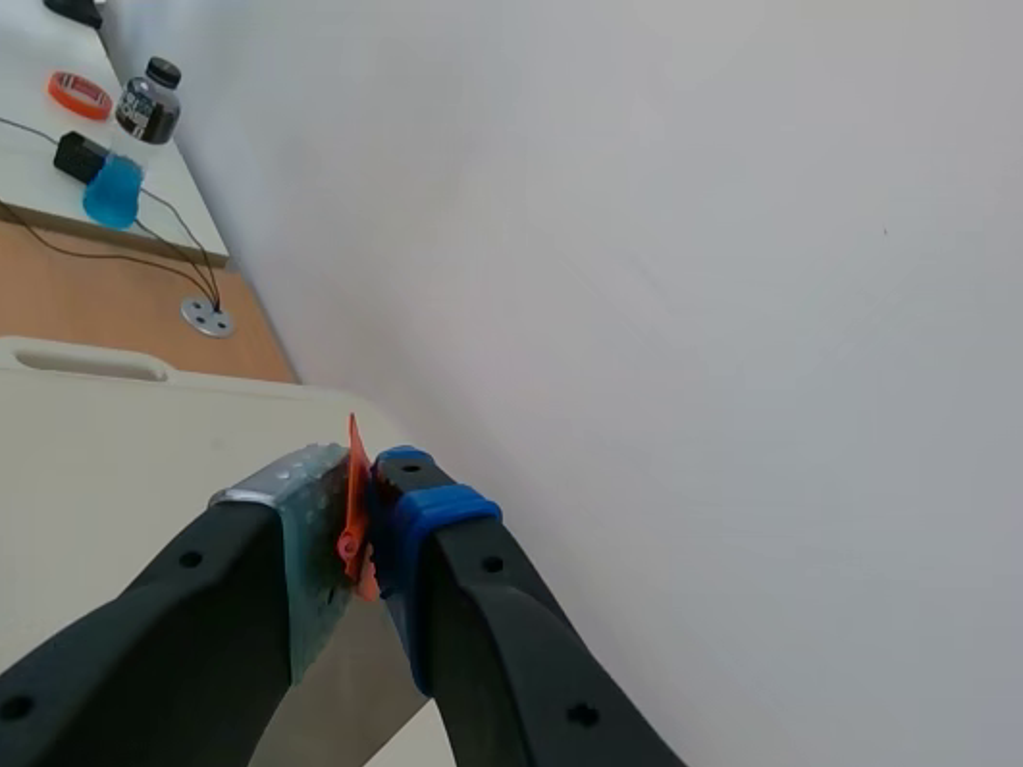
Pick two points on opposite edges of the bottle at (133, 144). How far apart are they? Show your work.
Physical size: about 22.6 cm
Edges: (100, 223), (169, 62)
Apparent size = sqrt((169 - 100)^2 + (223 - 62)^2) = 175 px
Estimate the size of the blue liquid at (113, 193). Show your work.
Physical size: about 9.0 cm
Edges: (103, 225), (125, 159)
Apparent size = sqrt((125 - 103)^2 + (225 - 159)^2) = 70 px
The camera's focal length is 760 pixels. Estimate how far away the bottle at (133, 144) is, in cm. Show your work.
Depth = focal length * physical size / apparent size = 760 * 22.6 / 175 = 98.1 cm
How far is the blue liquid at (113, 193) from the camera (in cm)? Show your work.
Depth = focal length * physical size / apparent size = 760 * 9.0 / 70 = 97.7 cm
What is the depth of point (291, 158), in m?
1.053
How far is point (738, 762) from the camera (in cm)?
60.3
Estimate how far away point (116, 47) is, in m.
1.457
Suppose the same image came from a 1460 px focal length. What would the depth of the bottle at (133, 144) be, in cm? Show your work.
Depth = focal length * physical size / apparent size = 1460 * 22.6 / 175 = 188.5 cm
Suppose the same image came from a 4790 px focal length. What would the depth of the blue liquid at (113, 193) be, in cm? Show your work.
Depth = focal length * physical size / apparent size = 4790 * 9.0 / 70 = 615.9 cm
